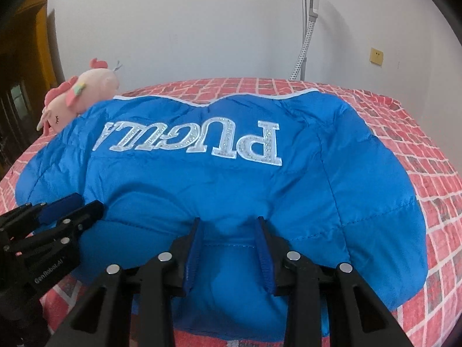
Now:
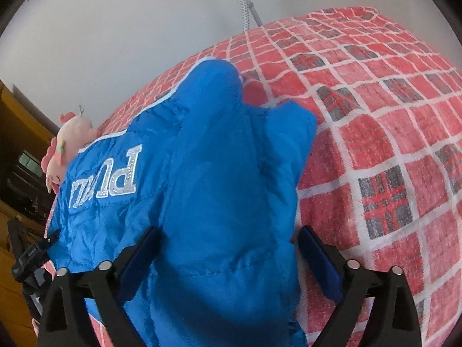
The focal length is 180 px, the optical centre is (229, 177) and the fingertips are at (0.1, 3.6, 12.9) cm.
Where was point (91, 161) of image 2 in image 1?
[151, 112]
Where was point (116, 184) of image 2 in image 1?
[251, 149]
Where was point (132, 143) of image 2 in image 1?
[258, 117]
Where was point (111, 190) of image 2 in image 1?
[243, 152]
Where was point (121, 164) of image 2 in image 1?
[251, 131]
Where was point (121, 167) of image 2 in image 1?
[254, 134]
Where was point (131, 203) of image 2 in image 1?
[277, 175]
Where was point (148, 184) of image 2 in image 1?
[300, 162]
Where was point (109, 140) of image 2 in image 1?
[179, 103]
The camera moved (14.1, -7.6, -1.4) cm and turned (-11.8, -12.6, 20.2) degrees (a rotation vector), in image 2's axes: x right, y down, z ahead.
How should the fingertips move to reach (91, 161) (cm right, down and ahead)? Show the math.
Match in image 1: (151, 112)
Lens distortion: too large to triangulate
Estimated depth ~ 23.4 cm
Right of the camera ~ -22.9 cm
Down from the camera ~ -2.7 cm
From the fingertips = (right, down, depth) - fingertips = (-22.9, -2.7, 23.4) - (0.1, 3.6, 12.9) = (-23.0, -6.3, 10.5) cm
Would the fingertips close on that exact spot? no
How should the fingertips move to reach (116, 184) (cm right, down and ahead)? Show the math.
Match in image 1: (251, 149)
Lens distortion: too large to triangulate
Estimated depth ~ 15.1 cm
Right of the camera ~ -11.0 cm
Down from the camera ~ 0.6 cm
From the fingertips = (right, down, depth) - fingertips = (-11.0, 0.6, 15.1) - (0.1, 3.6, 12.9) = (-11.1, -3.0, 2.2) cm
Would the fingertips close on that exact spot? no
